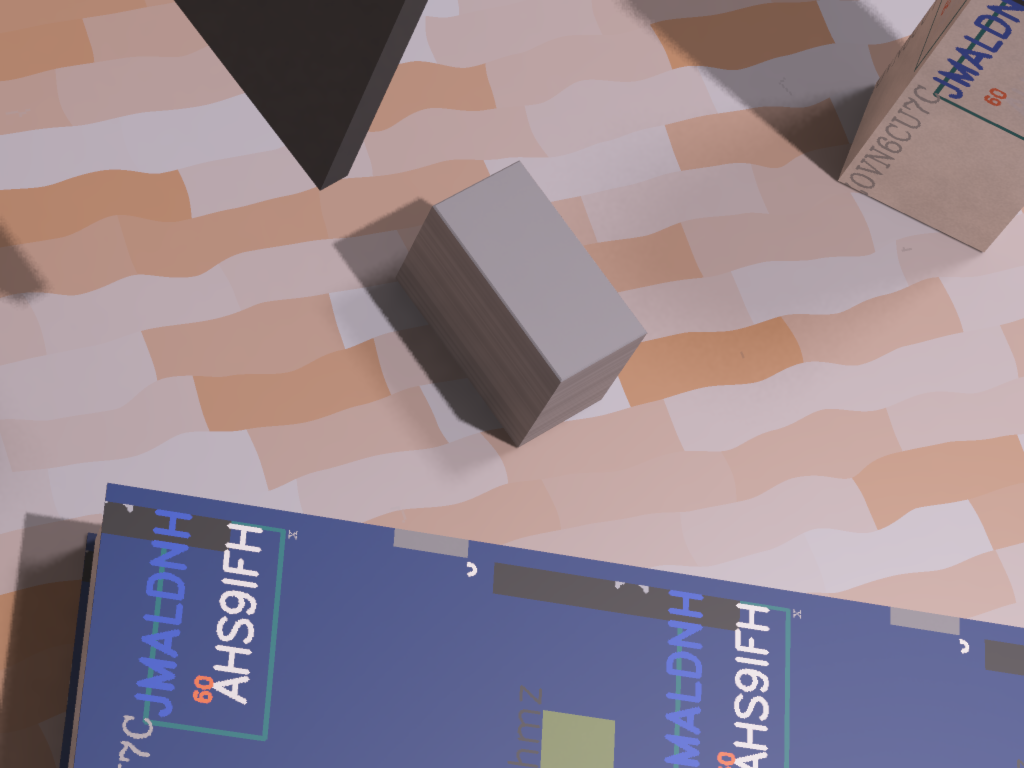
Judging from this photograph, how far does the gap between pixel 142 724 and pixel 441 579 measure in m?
0.083

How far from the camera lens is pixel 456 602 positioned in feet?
2.513

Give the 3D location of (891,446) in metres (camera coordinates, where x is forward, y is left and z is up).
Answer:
(0.856, -0.103, -0.017)

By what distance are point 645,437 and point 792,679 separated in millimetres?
87

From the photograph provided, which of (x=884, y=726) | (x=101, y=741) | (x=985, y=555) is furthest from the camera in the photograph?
(x=985, y=555)

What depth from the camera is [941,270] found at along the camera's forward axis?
0.886 m

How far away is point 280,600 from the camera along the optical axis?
75.4 cm

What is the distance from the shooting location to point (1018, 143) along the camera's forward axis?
0.846m

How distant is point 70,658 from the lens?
76.7cm

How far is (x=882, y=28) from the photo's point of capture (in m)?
0.917

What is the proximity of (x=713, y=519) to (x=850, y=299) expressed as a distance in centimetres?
8.3

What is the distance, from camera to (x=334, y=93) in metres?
0.687

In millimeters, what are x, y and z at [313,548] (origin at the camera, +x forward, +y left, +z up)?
(762, 48, -40)

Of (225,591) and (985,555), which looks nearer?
(225,591)

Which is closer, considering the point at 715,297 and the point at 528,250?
the point at 528,250

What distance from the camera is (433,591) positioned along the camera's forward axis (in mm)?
765

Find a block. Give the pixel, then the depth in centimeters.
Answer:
(519, 303), 79.6 centimeters

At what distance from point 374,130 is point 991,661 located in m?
0.217
